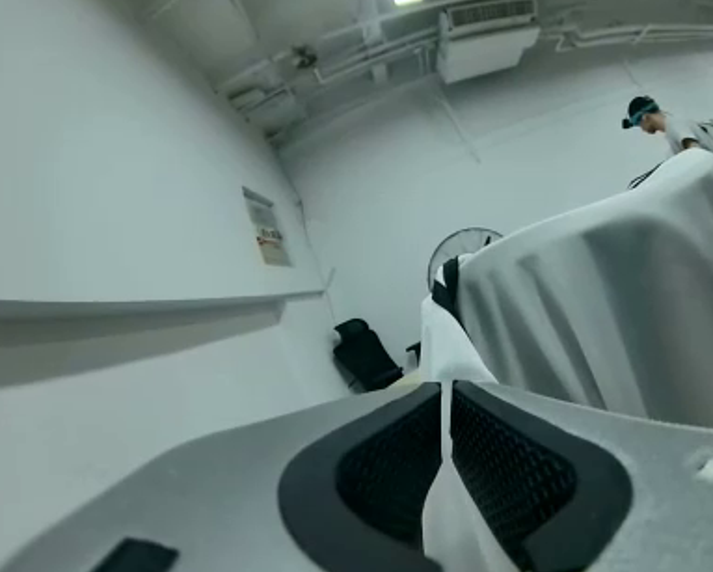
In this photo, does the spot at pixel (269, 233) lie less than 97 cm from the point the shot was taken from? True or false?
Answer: false
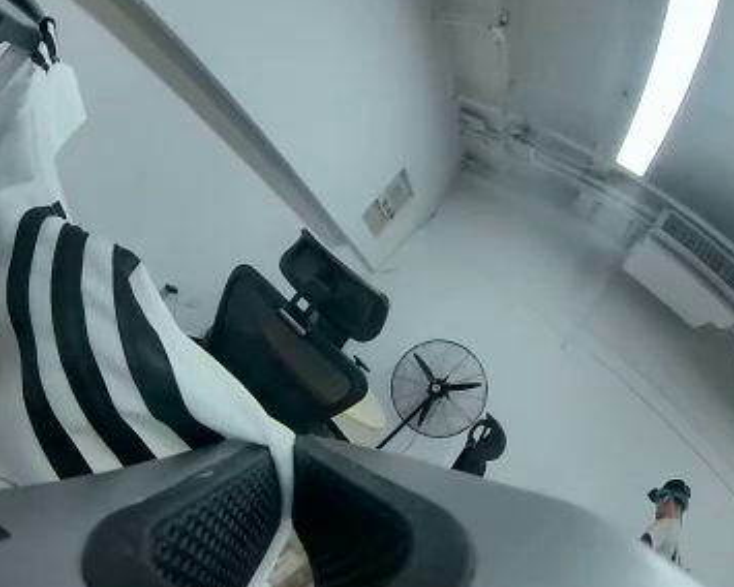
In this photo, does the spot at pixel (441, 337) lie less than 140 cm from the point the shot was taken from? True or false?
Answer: false
